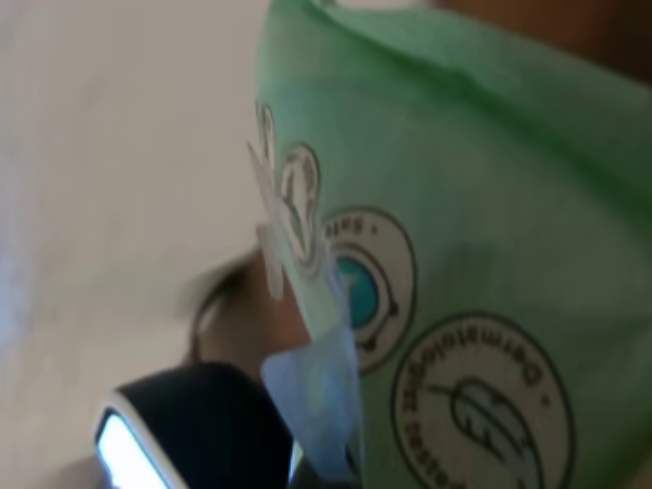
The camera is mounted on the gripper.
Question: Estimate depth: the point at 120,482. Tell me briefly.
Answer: It's 34.3cm away.

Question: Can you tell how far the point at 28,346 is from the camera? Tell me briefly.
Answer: Around 36.5cm.

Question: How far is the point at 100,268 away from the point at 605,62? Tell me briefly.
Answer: About 25.3cm, straight-line.

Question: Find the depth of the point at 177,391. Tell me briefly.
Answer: Somewhere near 33.4cm.

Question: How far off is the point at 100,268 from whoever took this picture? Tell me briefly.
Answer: Maybe 31.1cm.

